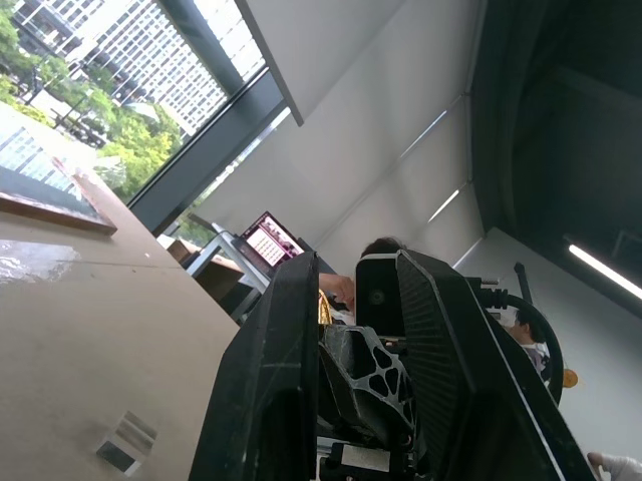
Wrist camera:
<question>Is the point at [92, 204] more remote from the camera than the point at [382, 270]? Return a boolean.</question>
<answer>true</answer>
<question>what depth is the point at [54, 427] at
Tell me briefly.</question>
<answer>Its depth is about 25.1 cm.</answer>
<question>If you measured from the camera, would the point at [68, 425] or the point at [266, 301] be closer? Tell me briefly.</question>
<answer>Looks like the point at [266, 301].</answer>
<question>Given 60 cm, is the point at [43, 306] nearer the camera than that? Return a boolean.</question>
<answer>true</answer>
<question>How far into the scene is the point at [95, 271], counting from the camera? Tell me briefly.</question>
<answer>About 47.4 cm from the camera.</answer>
